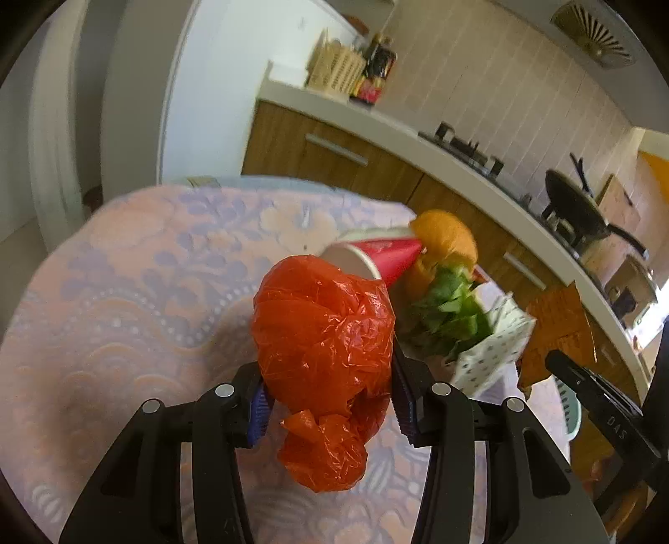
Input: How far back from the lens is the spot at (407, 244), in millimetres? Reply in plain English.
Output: Along the camera's viewing axis, the spot at (407, 244) is 185 mm out.
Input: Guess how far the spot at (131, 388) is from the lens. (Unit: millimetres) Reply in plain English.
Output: The spot at (131, 388) is at a depth of 95 mm.
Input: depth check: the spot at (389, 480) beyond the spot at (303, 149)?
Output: No.
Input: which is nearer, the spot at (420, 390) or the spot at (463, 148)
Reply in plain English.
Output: When the spot at (420, 390) and the spot at (463, 148) are compared by distance to the camera, the closer is the spot at (420, 390).
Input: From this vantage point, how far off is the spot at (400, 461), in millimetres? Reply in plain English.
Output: The spot at (400, 461) is at a depth of 124 mm.
